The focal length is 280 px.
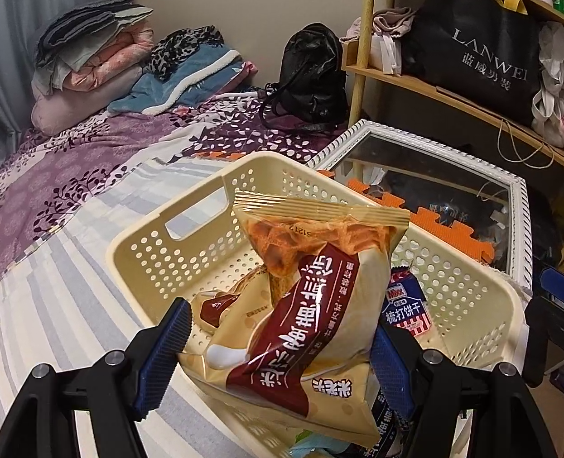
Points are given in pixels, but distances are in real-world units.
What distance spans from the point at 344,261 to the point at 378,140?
545 millimetres

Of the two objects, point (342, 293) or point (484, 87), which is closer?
point (342, 293)

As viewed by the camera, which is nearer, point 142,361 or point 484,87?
point 142,361

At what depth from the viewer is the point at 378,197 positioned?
404 mm

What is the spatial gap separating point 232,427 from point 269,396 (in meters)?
0.07

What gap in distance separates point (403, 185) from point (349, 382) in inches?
16.44

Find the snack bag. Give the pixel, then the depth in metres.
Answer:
(311, 310), 0.085 metres

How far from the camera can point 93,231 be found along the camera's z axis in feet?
1.30

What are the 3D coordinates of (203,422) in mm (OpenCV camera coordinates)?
(-66, 168, 192)

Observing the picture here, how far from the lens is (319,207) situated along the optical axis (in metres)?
0.12

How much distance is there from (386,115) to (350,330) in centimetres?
96.5

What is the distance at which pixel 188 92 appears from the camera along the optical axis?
93.7 cm

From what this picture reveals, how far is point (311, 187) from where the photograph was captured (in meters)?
0.27

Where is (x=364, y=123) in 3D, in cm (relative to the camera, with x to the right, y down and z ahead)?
(19.6, -24.7, 60.3)

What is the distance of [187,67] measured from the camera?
37.61 inches

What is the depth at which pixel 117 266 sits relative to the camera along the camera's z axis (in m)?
0.19

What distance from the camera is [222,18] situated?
3.105ft

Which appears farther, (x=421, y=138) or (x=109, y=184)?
(x=109, y=184)
